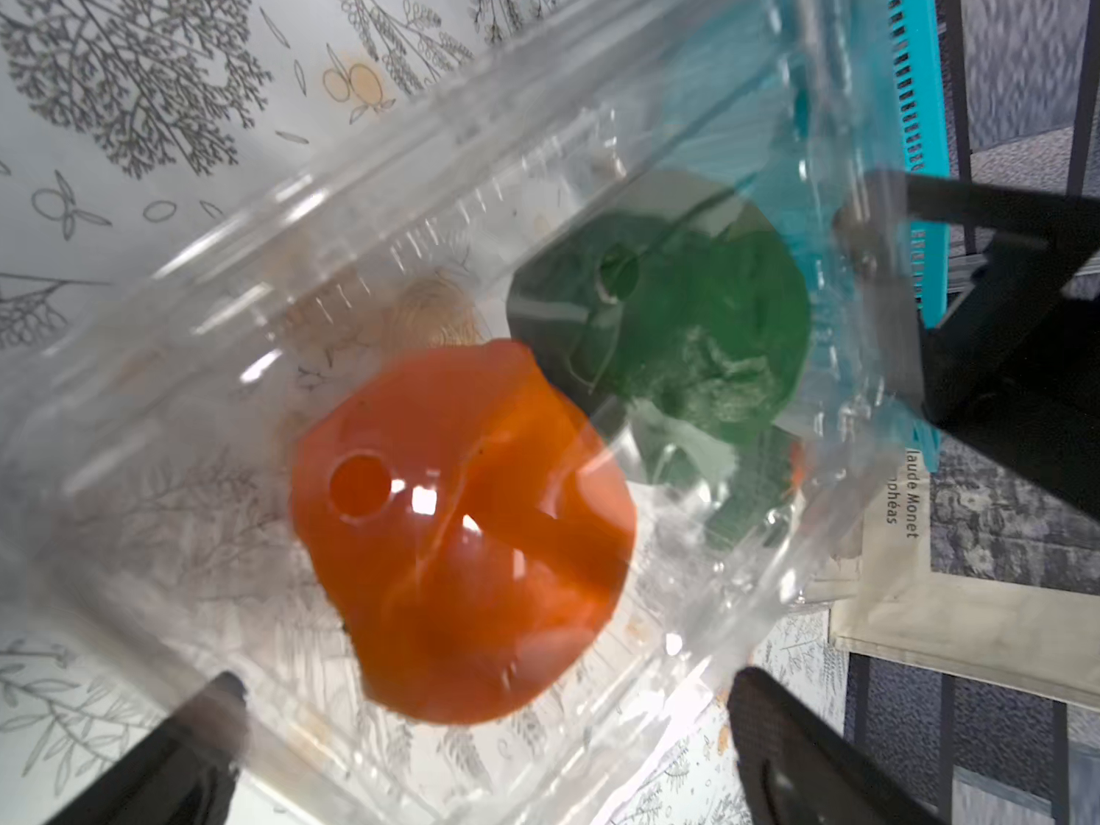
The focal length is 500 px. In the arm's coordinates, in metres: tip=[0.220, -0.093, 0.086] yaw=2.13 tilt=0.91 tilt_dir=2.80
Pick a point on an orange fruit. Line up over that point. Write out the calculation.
Orange fruit: pixel (456, 537)
Where the gripper would land: (482, 691)
Offset right in the picture ≈ -0.005 m
Offset up in the picture ≈ 0.028 m
Picture right, in the arm's axes = (cos(yaw), sin(yaw)) = (cos(2.13), sin(2.13)) = (-0.531, 0.848)
Picture up, in the arm's axes = (-sin(yaw), cos(yaw)) = (-0.848, -0.531)
Move = offset right × picture right + offset up × picture up = -0.005 × (-0.531, 0.848) + 0.028 × (-0.848, -0.531) = (-0.021, -0.019) m
Target = tip + move = (0.220, -0.093) + (-0.021, -0.019) = (0.199, -0.112) m
Distance to move = √((-0.021)² + (-0.019)²) = 0.028 m
Lined up to begin with (within 0.02 m)? 0.028 ≥ 0.02, so no
